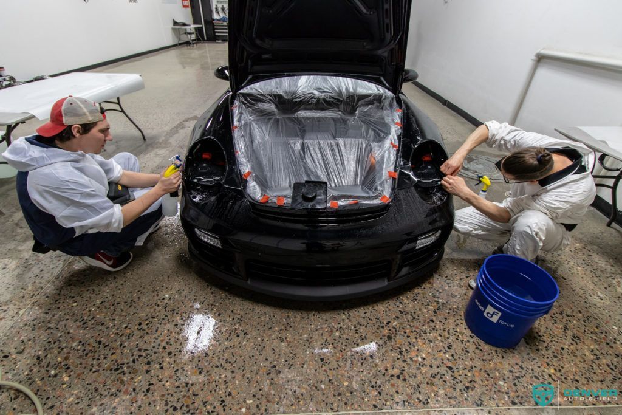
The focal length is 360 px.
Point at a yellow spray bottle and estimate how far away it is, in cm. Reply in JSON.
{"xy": [174, 195], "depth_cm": 180.2}
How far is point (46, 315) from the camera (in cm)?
157.7
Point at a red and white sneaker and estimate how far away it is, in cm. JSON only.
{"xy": [108, 260], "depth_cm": 175.7}
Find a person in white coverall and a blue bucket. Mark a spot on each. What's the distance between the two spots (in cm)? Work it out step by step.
Person in white coverall: at (529, 191), depth ≈ 170.3 cm
Blue bucket: at (508, 299), depth ≈ 134.6 cm
Offset in the image plane ≈ 51.9 cm
Depth offset = 170.3 − 134.6 = 35.7 cm
Distance = √(offset in the image plane² + depth offset²) = √(51.9² + 35.7²) = 63.0 cm
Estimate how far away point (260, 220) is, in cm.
138.9
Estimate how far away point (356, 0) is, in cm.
178.0
